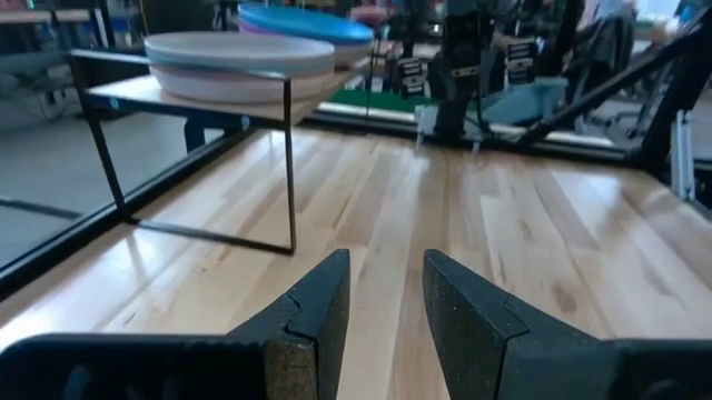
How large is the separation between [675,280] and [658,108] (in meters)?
0.376

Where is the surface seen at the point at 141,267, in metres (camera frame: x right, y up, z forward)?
(-0.206, -0.061, 0.340)

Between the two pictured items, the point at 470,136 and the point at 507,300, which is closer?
the point at 507,300

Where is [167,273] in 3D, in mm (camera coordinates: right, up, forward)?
(-179, -66, 335)

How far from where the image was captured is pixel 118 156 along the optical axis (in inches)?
97.61

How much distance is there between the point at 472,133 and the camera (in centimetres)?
69.1

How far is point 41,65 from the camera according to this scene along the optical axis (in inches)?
113.07

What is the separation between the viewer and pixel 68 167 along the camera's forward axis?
7.535 ft

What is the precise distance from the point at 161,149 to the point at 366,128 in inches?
94.83

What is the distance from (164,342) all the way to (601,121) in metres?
4.366

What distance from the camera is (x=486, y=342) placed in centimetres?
6.6

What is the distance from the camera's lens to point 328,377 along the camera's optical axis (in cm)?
6.8

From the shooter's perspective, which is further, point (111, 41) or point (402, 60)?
point (111, 41)

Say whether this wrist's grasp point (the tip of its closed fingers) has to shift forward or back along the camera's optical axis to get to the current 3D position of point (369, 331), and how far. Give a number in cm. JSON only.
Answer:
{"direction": "forward", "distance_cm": 18.4}

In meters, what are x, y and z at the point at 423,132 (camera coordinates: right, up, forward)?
(0.125, 0.136, 0.697)

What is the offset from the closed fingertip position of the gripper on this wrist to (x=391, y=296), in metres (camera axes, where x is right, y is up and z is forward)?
(0.020, -0.067, 0.223)

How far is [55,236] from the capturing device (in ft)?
1.127

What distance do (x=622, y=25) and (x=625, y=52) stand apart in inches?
5.61

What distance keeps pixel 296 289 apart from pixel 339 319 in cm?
1.2

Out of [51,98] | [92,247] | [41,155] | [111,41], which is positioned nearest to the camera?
[92,247]

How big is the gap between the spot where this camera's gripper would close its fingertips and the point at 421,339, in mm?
207

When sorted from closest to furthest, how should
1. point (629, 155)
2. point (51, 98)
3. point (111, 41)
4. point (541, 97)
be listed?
point (629, 155), point (541, 97), point (51, 98), point (111, 41)

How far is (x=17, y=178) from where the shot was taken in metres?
2.121

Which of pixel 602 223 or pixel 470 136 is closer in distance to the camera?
pixel 602 223

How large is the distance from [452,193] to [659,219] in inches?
11.26

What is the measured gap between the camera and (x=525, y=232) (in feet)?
1.447

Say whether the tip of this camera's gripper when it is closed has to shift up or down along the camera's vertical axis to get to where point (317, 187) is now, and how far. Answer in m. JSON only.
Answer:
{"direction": "up", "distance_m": 0.042}
